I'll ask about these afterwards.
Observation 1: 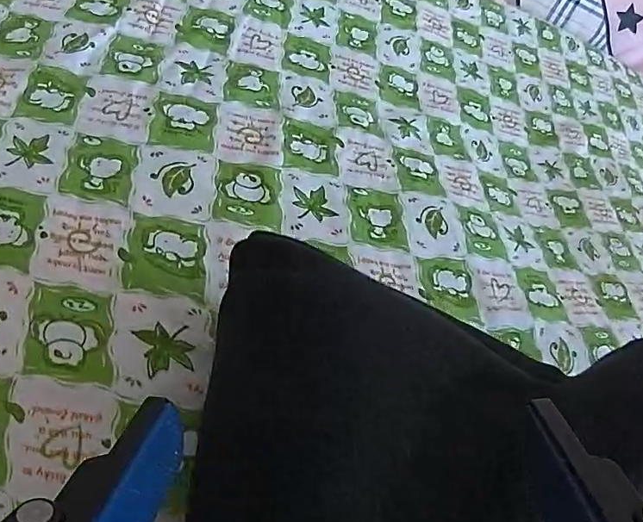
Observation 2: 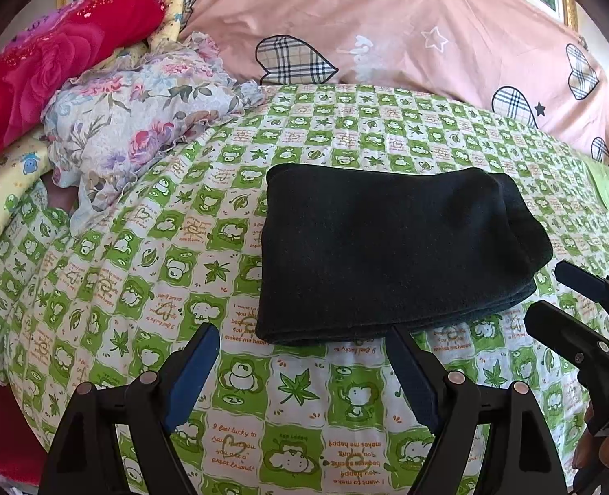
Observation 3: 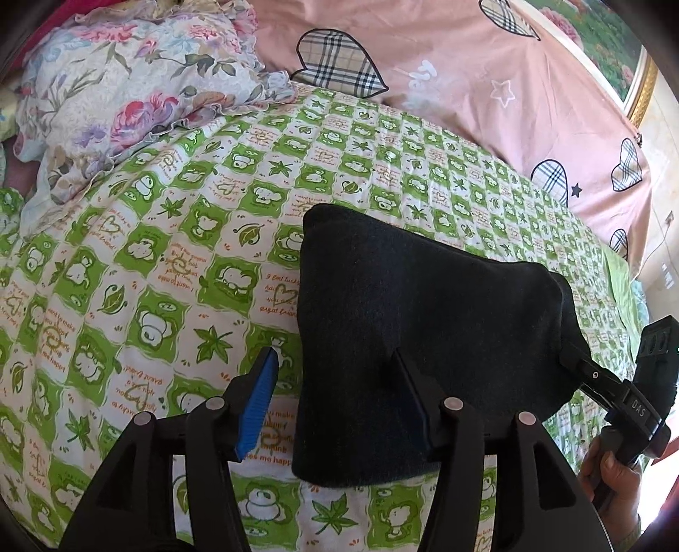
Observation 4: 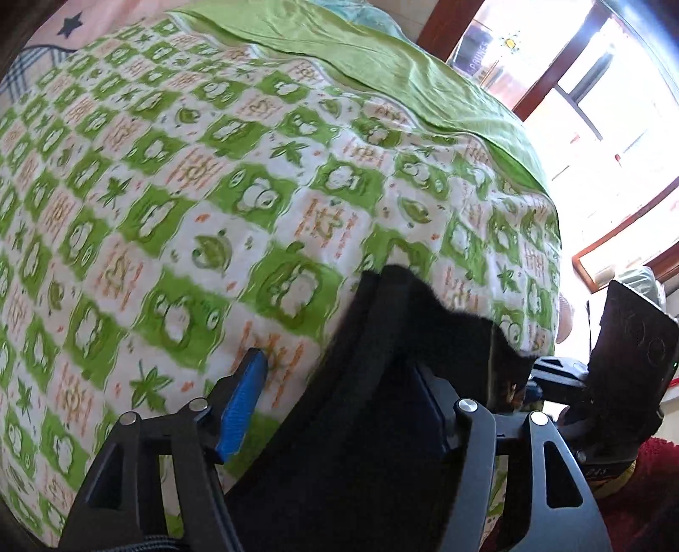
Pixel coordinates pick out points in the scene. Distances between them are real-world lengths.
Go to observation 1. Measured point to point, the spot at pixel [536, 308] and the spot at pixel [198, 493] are 9.9 inches apart.
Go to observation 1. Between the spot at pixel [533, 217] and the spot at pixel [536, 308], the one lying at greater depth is the spot at pixel [533, 217].
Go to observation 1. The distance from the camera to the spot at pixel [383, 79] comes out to 16.1 inches.
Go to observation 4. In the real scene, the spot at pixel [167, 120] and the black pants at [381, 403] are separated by 9.6 inches, point to point.
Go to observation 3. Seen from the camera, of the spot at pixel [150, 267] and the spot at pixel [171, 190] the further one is the spot at pixel [171, 190].
